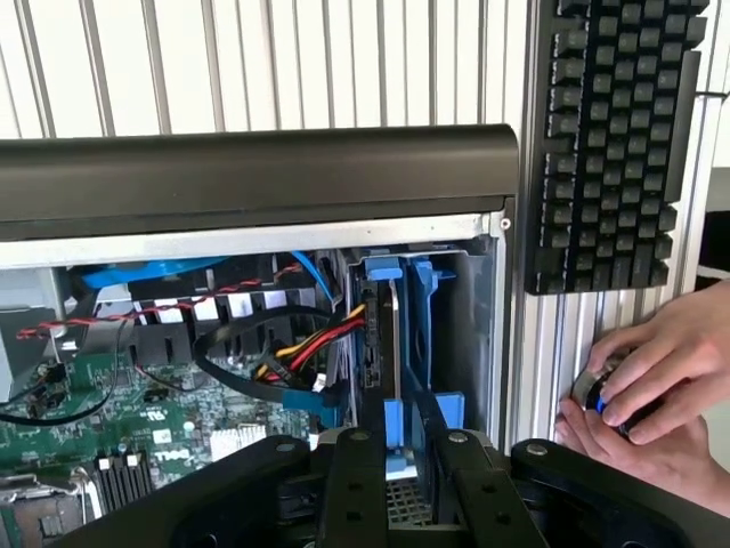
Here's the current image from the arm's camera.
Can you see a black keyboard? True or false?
true

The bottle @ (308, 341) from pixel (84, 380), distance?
not visible

